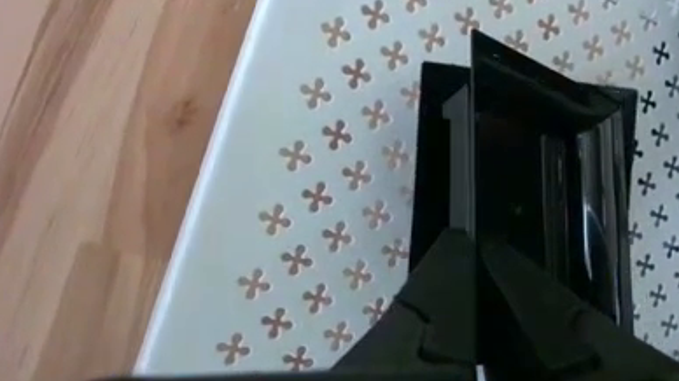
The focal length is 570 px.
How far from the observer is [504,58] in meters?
0.125

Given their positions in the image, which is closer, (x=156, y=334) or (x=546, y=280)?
(x=546, y=280)

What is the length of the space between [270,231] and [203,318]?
25mm

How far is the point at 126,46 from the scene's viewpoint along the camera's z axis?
0.275 metres

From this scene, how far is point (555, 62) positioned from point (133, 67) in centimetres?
20.0

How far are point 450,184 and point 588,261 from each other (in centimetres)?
4.3

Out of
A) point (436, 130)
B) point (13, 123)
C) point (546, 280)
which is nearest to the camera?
point (546, 280)

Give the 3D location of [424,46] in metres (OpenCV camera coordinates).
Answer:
(0.022, -0.037, 0.144)

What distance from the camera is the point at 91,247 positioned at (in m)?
0.281

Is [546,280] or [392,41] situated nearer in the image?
[546,280]

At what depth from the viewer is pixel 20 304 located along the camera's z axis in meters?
0.278

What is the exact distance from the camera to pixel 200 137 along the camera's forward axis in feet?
0.936

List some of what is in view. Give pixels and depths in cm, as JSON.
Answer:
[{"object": "white perforated board", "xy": [391, 69], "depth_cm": 14.4}]

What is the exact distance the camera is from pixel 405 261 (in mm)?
148

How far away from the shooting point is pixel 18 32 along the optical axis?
0.266m

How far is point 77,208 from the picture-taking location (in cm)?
27.8

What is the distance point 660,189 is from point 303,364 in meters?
0.117

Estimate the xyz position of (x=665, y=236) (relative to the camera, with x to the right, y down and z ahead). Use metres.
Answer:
(0.102, 0.015, 0.165)
